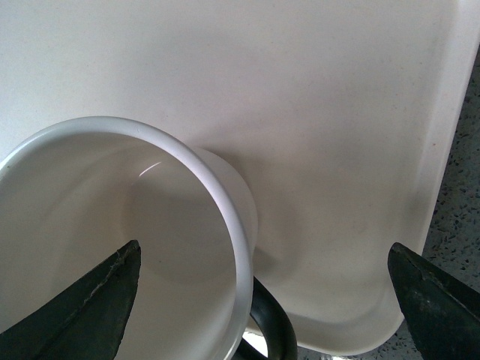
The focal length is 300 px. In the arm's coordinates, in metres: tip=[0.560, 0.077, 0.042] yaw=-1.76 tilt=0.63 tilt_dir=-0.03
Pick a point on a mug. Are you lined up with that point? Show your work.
Mug: at (82, 172)
Where the gripper would land if it went straight down: (263, 250)
Gap right in the picture ≈ -0.075 m
Gap up in the picture ≈ 0.028 m
Picture right, in the arm's axes = (cos(yaw), sin(yaw)) = (cos(-1.76), sin(-1.76)) = (-0.188, -0.982)
Picture up, in the arm's axes = (-sin(yaw), cos(yaw)) = (0.982, -0.188)
Move = gap right × picture right + gap up × picture up = -0.075 × (-0.188, -0.982) + 0.028 × (0.982, -0.188) = (0.042, 0.068) m
New position = tip + move = (0.560, 0.077) + (0.042, 0.068) = (0.602, 0.145) m
Length of the move = √(0.042² + 0.068²) = 0.080 m
Lined up (within 0.02 m)? 0.080 ≥ 0.02, so no
